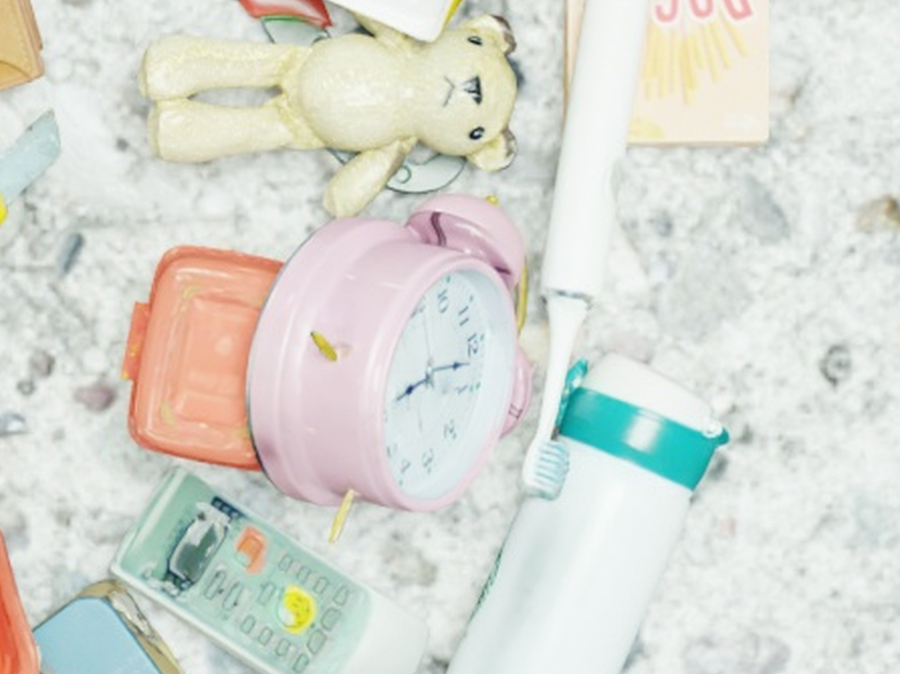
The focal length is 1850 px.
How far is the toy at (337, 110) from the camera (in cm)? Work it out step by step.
Endpoints: (148, 122), (518, 96)
Actual size: about 15.0 cm
Size in the image = sqrt((518 - 148)^2 + (122 - 96)^2) = 371 px
Distance = focal length * actual size / size in the image = 1850 * 15.0 / 371 = 74.8 cm
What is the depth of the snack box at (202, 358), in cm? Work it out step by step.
Endpoints: (209, 248), (187, 460)
Actual size: about 8.8 cm
Size in the image = sqrt((209 - 187)^2 + (460 - 248)^2) = 213 px
Distance = focal length * actual size / size in the image = 1850 * 8.8 / 213 = 76.4 cm
